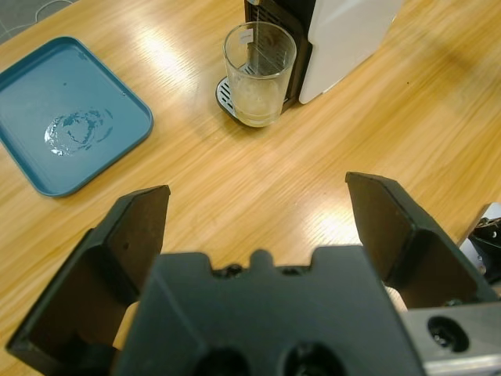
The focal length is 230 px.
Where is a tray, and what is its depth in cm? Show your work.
Pixel: (72, 117)
Opposite edges: (10, 153), (114, 74)
Apparent size = sqrt((114 - 10)**2 + (153 - 74)**2) = 131 px
Actual size ~ 17.2 cm
Distance from the camera = focal length * actual size / apparent size = 230 * 17.2 / 131 = 30.2 cm
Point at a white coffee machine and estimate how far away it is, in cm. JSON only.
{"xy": [337, 33], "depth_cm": 24.5}
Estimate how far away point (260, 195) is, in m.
0.299
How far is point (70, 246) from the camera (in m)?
0.271
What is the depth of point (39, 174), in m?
0.293
